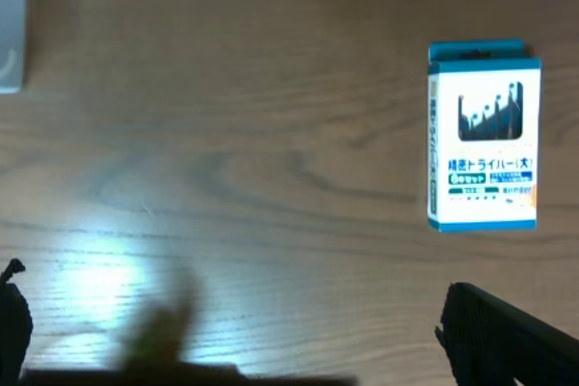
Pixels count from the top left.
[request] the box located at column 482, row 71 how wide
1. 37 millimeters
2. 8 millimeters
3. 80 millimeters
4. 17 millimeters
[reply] 3.
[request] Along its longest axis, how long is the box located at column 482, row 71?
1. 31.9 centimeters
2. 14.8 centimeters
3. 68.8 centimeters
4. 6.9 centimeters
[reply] 2.
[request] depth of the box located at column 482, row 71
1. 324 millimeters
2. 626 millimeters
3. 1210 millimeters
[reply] 1.
